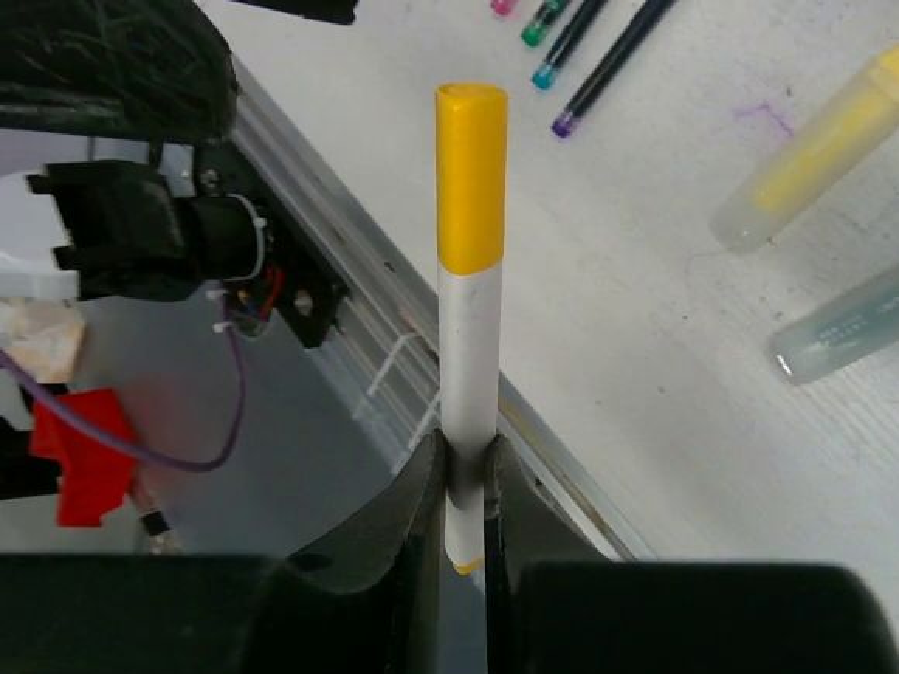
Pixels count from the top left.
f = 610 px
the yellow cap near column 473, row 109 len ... 1.2 inches
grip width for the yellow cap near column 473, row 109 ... 0.4 inches
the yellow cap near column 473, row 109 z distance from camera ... 3.7 inches
